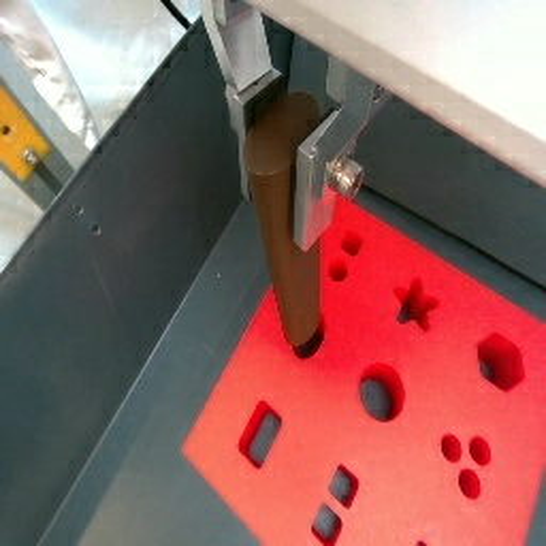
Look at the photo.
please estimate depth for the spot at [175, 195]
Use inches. 13.1 in
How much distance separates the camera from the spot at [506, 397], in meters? 0.254 m
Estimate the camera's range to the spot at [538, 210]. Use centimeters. 30.8 cm
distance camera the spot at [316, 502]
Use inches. 9.7 in
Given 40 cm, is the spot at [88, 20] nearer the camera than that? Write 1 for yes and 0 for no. 1
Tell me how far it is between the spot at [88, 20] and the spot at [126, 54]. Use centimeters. 4.1 cm
